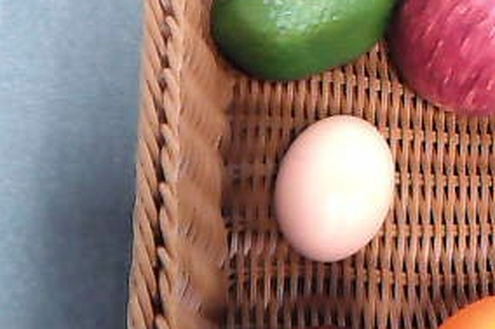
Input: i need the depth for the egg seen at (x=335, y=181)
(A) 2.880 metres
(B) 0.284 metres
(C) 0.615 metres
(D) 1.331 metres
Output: (B) 0.284 metres
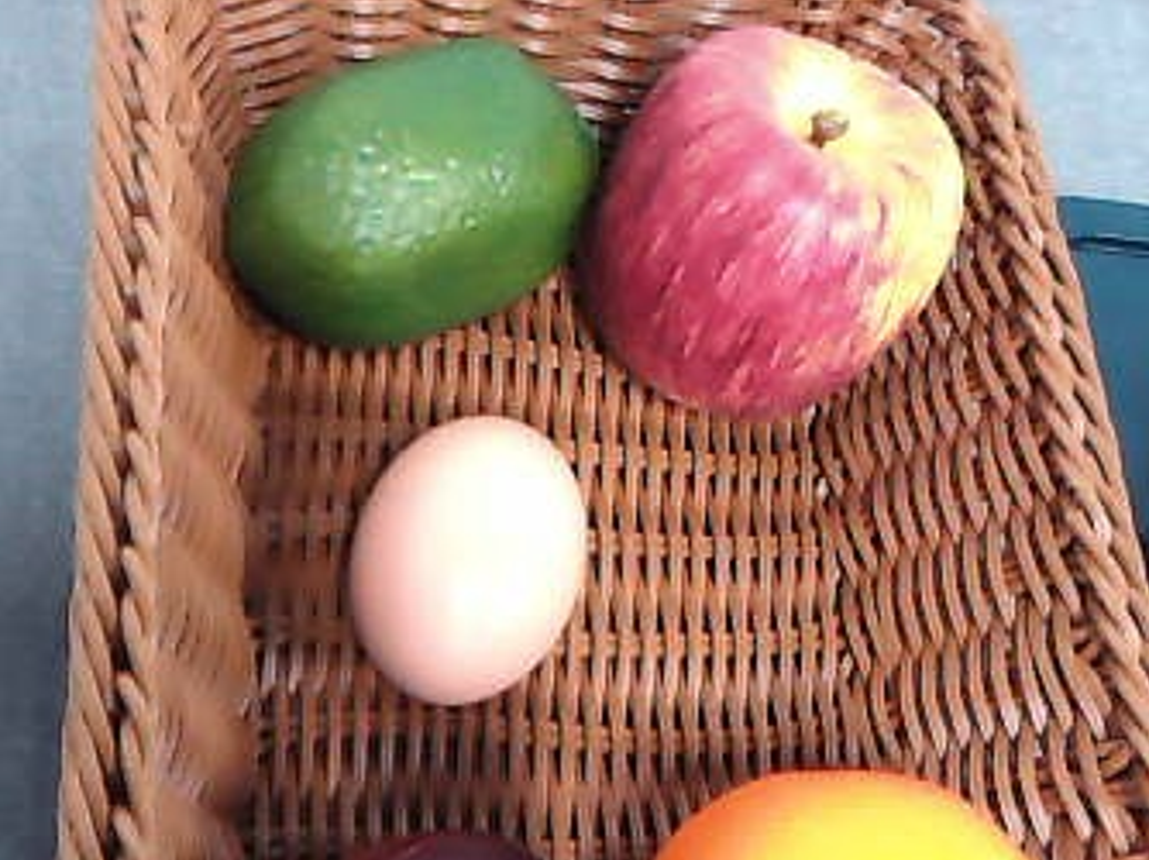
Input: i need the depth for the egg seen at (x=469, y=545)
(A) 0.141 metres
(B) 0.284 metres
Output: (B) 0.284 metres
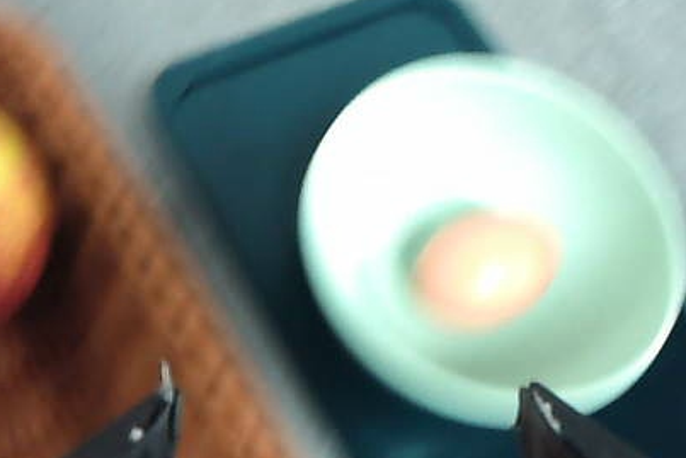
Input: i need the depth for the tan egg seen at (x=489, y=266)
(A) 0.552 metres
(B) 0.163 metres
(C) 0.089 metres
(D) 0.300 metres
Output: (D) 0.300 metres
